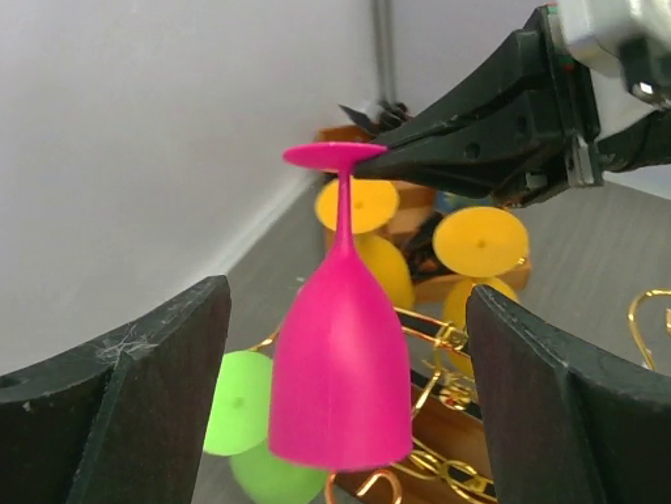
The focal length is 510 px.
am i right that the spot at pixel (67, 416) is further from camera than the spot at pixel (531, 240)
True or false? False.
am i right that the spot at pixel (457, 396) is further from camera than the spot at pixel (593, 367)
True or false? True.
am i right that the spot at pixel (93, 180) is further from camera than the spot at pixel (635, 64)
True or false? True.
